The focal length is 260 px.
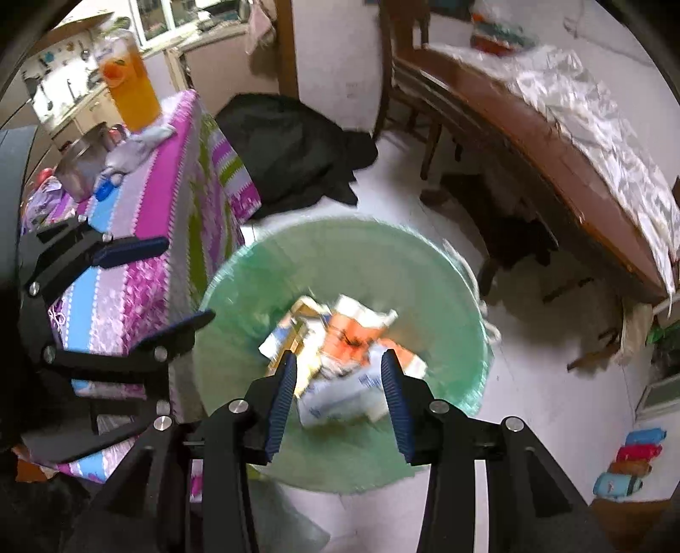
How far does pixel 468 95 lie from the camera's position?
0.38 m

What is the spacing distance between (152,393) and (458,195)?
119.1 centimetres

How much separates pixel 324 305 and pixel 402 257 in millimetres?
144

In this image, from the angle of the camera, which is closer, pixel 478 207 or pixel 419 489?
pixel 419 489

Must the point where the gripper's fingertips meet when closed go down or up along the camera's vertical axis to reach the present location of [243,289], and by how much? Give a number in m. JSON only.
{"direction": "up", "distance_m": 0.037}

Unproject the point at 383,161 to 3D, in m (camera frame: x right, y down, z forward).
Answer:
(0.255, -0.742, 1.372)

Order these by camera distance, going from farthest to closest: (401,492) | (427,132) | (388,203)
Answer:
1. (427,132)
2. (388,203)
3. (401,492)

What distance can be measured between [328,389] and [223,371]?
0.13m

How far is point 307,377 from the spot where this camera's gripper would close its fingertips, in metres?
0.20

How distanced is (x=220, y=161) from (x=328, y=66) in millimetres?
953

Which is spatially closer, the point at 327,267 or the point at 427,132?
the point at 327,267

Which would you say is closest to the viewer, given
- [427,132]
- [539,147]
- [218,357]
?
[218,357]

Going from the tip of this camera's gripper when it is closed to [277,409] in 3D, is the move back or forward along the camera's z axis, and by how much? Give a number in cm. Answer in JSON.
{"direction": "back", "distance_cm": 4.4}

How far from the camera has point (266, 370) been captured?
0.999 ft

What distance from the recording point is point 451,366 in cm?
24.3

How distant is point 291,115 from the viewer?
1.14 metres

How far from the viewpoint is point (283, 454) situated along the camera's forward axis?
192mm

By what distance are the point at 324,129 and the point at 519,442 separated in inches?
59.34

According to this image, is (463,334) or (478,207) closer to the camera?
(463,334)

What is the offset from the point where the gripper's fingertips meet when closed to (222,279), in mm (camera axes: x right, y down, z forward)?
(-107, -46, 92)

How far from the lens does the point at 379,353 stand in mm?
303

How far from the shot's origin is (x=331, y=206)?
1215 mm

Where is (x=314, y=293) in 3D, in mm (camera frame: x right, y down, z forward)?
(-33, 4, 354)

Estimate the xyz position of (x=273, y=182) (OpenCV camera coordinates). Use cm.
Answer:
(-30.4, -50.3, 112.2)

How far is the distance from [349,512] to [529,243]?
1302 millimetres

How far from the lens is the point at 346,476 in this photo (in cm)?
17.2

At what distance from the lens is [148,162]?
302mm
